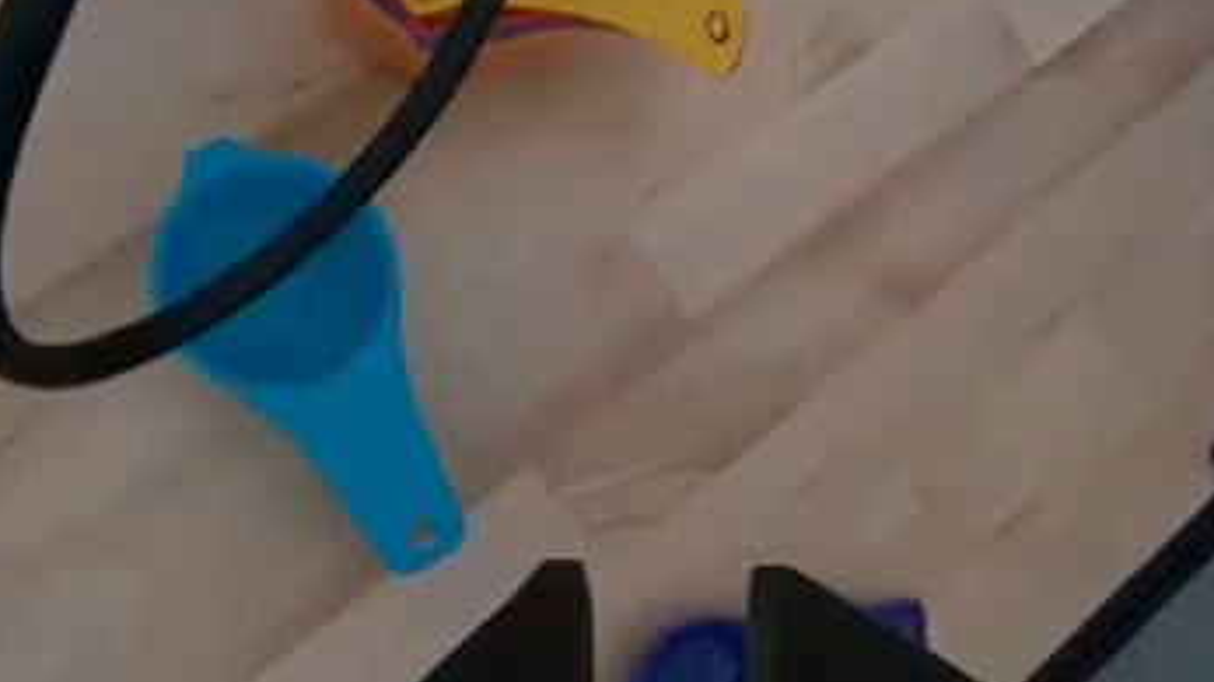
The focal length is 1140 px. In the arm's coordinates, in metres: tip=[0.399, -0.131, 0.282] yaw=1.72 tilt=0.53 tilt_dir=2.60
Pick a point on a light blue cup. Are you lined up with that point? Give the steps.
Light blue cup: at (306, 351)
Spot straight below the gripper: (318, 526)
Gap right in the image: about -0.008 m
Gap up in the image: about 0.055 m
Image right, in the arm's axes = (cos(yaw), sin(yaw)) = (cos(1.72), sin(1.72)) = (-0.149, 0.989)
Image up, in the arm's axes = (-sin(yaw), cos(yaw)) = (-0.989, -0.149)
Move = gap right * image right + gap up * image up = -0.008 * (-0.149, 0.989) + 0.055 * (-0.989, -0.149) = (-0.053, -0.016) m
New position = tip + move = (0.399, -0.131) + (-0.053, -0.016) = (0.346, -0.147) m
Length of the move = sqrt((-0.053)^2 + (-0.016)^2) = 0.055 m
Lined up (within 0.02 m)? 0.055 >= 0.02, so no
